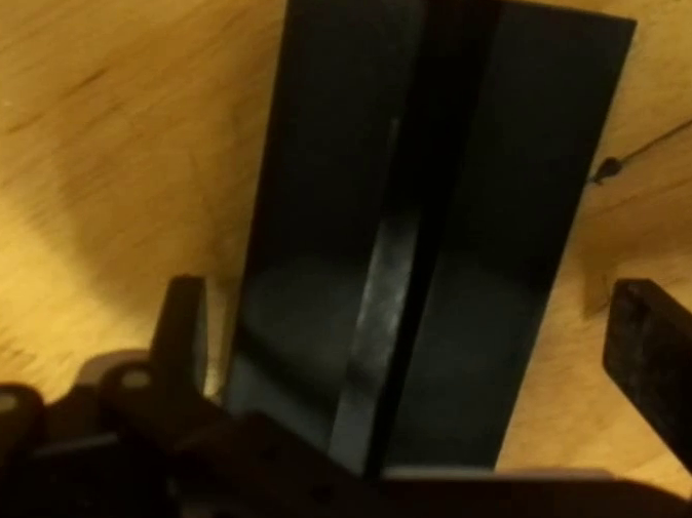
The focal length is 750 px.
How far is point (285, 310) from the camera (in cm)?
16.0
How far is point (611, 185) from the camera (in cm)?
16.7
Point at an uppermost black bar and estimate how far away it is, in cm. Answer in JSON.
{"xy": [445, 86], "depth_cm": 13.8}
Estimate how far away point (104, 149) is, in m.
0.166
